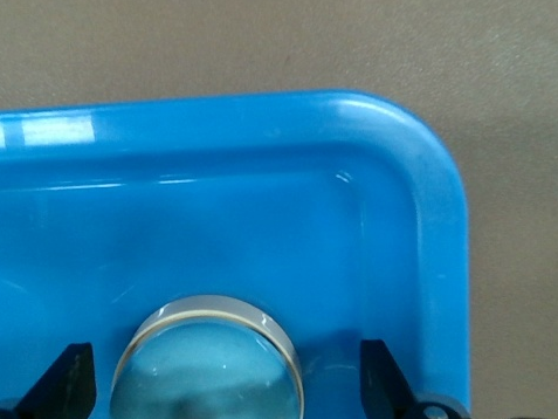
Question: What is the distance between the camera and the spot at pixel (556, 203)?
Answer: Roughly 15.6cm

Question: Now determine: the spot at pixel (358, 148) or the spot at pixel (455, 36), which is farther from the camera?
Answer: The spot at pixel (455, 36)

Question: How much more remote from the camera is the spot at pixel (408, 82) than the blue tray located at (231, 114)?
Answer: Roughly 3.0cm

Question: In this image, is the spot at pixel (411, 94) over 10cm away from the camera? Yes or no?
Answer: Yes

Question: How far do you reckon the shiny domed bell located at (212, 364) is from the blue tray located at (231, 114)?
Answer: Roughly 7.1cm

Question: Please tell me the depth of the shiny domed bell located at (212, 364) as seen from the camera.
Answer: Roughly 13.1cm

